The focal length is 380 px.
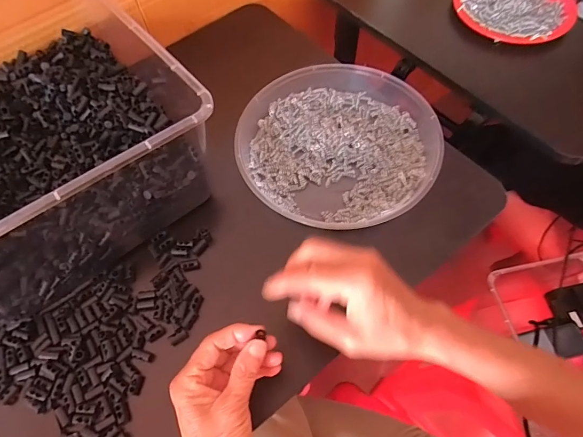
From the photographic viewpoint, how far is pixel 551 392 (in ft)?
0.955

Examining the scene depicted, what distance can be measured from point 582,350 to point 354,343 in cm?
52.7

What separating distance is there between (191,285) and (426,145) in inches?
12.35

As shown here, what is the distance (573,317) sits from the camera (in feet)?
2.007

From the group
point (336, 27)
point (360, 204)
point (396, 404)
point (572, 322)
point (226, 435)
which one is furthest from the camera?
point (396, 404)

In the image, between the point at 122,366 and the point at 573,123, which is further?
the point at 573,123

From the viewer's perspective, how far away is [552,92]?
25.02 inches

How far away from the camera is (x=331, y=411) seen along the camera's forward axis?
19.32 inches

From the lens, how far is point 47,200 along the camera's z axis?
0.279 meters

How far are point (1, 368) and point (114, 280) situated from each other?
0.427 feet

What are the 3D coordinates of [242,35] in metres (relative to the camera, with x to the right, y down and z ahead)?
(-0.078, -0.292, 0.617)

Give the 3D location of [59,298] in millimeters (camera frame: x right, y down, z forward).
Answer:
(-242, 84, 386)

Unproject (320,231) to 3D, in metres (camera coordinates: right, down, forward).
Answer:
(0.031, 0.014, 0.409)

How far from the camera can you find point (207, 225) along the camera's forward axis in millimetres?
449

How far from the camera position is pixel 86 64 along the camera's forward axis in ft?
1.484

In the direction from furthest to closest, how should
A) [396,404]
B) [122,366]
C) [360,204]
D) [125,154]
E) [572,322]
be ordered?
[396,404]
[572,322]
[360,204]
[122,366]
[125,154]

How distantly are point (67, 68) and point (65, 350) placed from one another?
0.311m

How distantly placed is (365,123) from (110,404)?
0.420 m

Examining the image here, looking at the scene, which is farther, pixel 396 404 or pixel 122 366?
pixel 396 404

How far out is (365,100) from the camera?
20.15 inches

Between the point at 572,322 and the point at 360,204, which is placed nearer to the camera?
the point at 360,204

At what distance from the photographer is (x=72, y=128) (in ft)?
1.351

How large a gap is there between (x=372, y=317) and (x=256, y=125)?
1.005 feet
